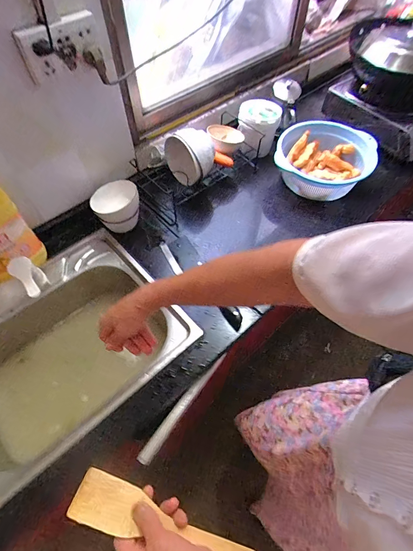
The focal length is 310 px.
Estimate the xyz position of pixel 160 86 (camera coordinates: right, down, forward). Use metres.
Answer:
(-0.173, -0.707, 1.144)

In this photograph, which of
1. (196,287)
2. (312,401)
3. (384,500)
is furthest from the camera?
(312,401)

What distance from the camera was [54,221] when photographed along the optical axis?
75.3 centimetres

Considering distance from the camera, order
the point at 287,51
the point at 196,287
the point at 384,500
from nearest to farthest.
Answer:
the point at 384,500 < the point at 196,287 < the point at 287,51

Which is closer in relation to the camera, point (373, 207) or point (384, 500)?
point (384, 500)

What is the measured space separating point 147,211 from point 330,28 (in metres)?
1.136

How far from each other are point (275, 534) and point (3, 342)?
2.795 ft

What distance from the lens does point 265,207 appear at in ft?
3.065

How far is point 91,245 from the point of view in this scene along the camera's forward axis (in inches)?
31.59

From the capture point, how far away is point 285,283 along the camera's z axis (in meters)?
0.392

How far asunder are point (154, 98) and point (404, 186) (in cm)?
99.3

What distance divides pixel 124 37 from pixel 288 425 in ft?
2.944

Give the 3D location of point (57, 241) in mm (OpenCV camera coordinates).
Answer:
(-373, -85, 768)

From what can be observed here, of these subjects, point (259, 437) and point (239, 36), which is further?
point (239, 36)

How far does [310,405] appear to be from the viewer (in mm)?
631

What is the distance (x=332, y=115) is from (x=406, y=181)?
340 mm

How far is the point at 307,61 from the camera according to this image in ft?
3.694

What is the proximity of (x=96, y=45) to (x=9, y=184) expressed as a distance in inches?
12.94

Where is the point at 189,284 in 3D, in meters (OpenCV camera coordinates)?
(-0.024, 0.013, 0.428)

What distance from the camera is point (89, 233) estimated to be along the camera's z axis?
80.3 cm

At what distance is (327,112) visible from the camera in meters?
1.064

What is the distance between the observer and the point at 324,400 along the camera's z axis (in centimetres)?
60.4

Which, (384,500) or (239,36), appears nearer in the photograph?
(384,500)
